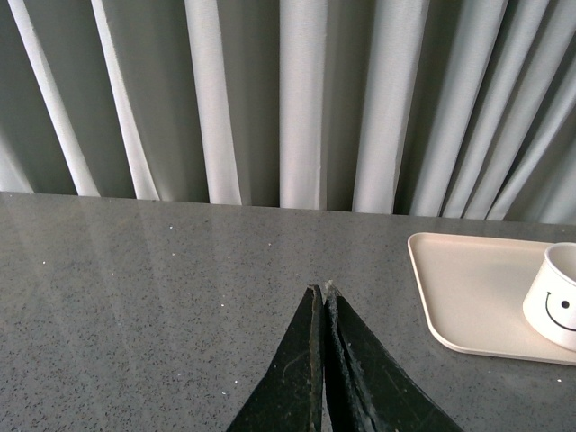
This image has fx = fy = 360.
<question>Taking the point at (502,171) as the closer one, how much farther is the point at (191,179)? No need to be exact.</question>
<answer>12 centimetres</answer>
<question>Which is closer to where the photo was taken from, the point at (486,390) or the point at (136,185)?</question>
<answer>The point at (486,390)</answer>
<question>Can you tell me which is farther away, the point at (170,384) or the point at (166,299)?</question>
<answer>The point at (166,299)</answer>
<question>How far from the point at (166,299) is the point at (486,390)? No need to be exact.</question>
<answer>36 centimetres</answer>
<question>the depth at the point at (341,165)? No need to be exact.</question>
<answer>62 centimetres</answer>
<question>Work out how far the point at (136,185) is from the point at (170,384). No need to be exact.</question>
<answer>42 centimetres</answer>
